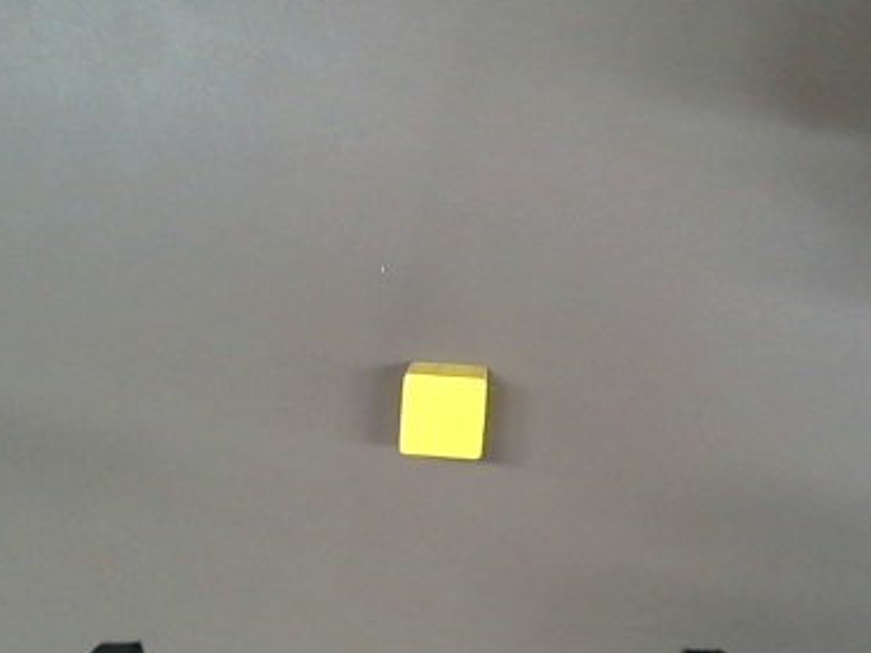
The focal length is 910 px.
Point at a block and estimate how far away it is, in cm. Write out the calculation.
Position in the image: (446, 413)
Edges: (398, 407), (487, 414)
Apparent span = √((487 - 398)² + (414 - 407)²) = 89 px
Real span ≈ 5.3 cm
Depth = focal length × real span / apparent span = 910 × 5.3 / 89 = 54.2 cm
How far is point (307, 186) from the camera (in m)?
0.575
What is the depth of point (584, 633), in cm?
61.0
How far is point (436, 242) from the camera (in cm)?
57.8
